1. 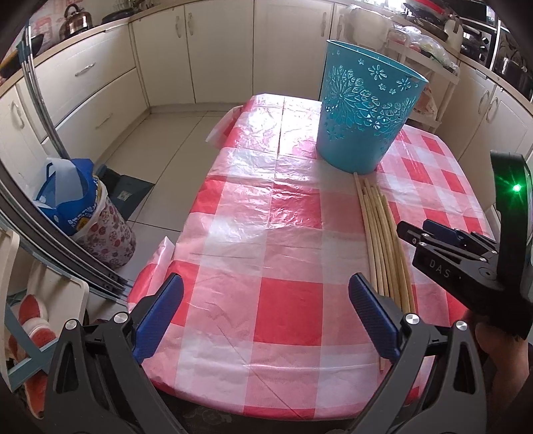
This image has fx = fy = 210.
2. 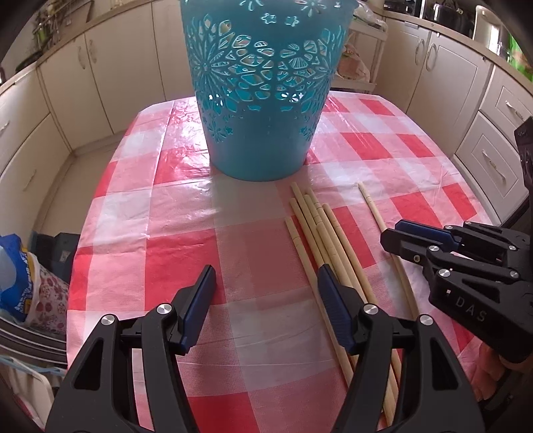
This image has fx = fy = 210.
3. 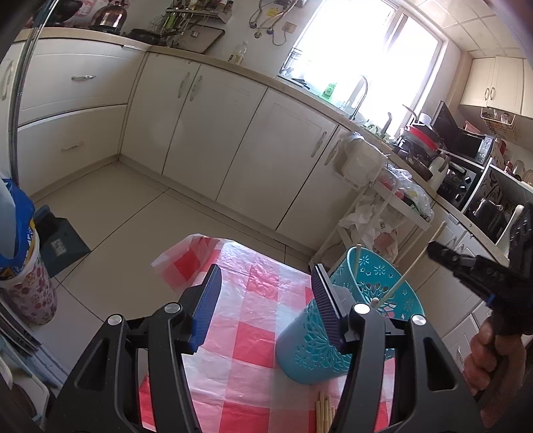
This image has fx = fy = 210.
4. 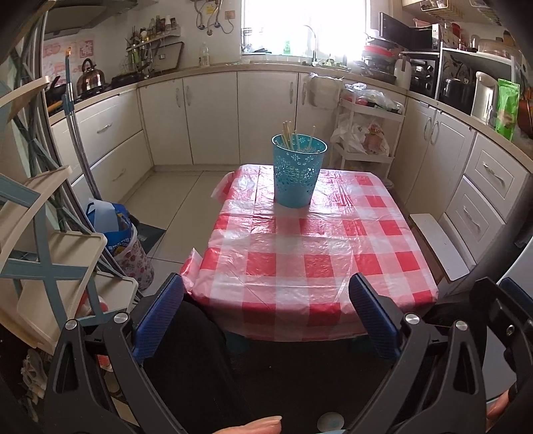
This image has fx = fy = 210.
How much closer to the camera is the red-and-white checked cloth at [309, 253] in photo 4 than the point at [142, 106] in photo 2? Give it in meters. 0.410 meters.
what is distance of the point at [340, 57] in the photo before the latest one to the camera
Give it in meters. About 1.127 meters.
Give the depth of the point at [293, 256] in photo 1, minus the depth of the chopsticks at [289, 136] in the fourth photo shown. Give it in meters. -0.312 meters.
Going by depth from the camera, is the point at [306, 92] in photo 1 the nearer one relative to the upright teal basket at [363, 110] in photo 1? Nope.
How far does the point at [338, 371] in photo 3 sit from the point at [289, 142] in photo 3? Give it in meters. About 0.945 meters.
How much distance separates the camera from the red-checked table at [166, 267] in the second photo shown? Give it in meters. About 0.131 meters.
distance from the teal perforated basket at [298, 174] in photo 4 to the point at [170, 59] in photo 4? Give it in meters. About 1.756 meters.
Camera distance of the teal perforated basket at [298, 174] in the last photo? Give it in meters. About 0.477 meters.
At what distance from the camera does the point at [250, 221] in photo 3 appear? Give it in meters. About 1.194 meters.
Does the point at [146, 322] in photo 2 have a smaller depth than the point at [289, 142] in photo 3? Yep.
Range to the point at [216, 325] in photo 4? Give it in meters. About 0.347 meters.
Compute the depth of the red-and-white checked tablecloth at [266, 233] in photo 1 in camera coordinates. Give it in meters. About 0.205 meters.
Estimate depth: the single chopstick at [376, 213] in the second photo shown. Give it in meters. About 0.167 meters.
